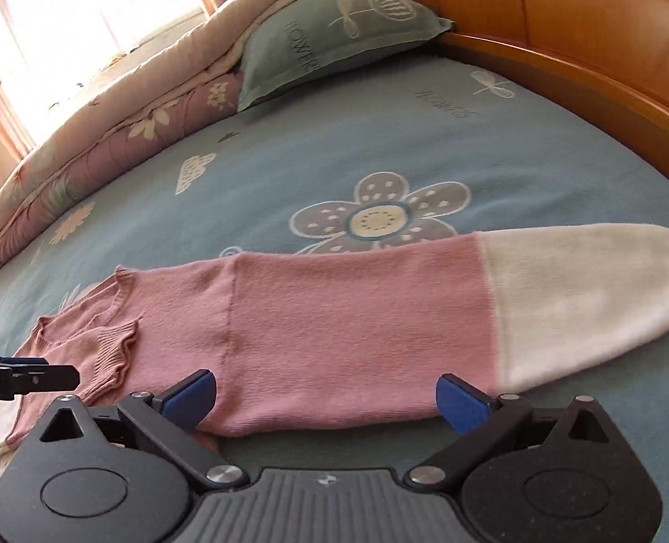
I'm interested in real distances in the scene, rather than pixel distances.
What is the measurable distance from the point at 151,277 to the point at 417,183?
230 millimetres

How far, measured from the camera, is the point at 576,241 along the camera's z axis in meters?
0.175

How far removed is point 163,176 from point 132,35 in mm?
2170

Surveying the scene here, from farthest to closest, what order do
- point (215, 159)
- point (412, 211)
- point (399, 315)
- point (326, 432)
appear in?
point (215, 159) > point (412, 211) > point (399, 315) > point (326, 432)

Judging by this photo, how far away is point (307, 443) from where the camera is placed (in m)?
0.152

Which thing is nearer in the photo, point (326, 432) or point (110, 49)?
point (326, 432)

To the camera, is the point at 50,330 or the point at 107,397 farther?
the point at 50,330

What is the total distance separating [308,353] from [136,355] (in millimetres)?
129

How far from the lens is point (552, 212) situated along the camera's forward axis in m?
0.204

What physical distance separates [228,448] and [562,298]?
19.6 centimetres

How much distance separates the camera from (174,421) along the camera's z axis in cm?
9.2

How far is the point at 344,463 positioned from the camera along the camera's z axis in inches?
5.53

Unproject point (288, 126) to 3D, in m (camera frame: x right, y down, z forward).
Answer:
(-0.057, -0.187, 0.411)

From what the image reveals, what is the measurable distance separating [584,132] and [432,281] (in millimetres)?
259

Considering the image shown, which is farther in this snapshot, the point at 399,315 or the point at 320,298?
the point at 320,298

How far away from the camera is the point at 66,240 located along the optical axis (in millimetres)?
421

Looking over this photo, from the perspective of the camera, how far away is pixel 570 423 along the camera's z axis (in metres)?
0.064

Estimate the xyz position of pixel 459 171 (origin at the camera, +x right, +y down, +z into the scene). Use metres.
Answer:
(0.102, -0.083, 0.261)

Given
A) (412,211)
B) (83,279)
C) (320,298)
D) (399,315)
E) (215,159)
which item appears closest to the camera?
(399,315)

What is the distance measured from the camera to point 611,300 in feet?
0.469

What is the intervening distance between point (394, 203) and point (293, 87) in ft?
1.298

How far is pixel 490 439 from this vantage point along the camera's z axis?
65 millimetres

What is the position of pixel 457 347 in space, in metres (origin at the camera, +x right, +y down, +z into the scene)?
(0.060, 0.036, 0.158)
